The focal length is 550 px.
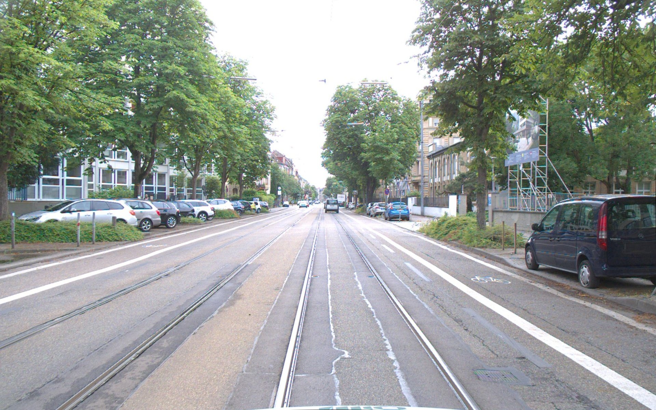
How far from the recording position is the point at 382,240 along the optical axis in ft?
72.1

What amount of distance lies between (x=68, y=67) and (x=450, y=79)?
601 inches

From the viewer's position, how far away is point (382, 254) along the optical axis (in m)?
16.2

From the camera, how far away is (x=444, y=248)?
63.7ft

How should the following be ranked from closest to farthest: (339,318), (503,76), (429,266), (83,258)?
(339,318)
(429,266)
(83,258)
(503,76)

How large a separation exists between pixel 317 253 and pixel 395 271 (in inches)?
175

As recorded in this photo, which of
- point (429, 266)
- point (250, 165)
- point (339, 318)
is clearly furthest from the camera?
point (250, 165)

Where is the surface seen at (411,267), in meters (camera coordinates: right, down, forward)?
(1.84, 1.49, 13.09)

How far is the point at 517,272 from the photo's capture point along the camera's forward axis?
13.3 m

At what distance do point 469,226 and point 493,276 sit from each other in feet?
27.2

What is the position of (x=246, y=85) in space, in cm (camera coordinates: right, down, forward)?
(-881, -1121, 5581)

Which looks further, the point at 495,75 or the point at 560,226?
the point at 495,75

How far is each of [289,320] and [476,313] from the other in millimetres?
2614

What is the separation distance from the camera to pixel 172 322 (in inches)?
277

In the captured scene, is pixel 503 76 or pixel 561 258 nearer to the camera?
pixel 561 258

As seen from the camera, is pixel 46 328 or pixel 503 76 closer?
pixel 46 328

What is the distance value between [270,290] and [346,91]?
2412 inches

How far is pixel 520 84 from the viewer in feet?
72.0

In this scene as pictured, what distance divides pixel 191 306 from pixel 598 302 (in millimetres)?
6629

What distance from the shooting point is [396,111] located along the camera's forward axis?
67.8m

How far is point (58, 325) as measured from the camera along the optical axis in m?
6.92

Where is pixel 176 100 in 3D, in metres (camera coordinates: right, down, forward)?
(-7.89, -4.86, 27.79)

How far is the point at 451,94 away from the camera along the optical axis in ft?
70.0
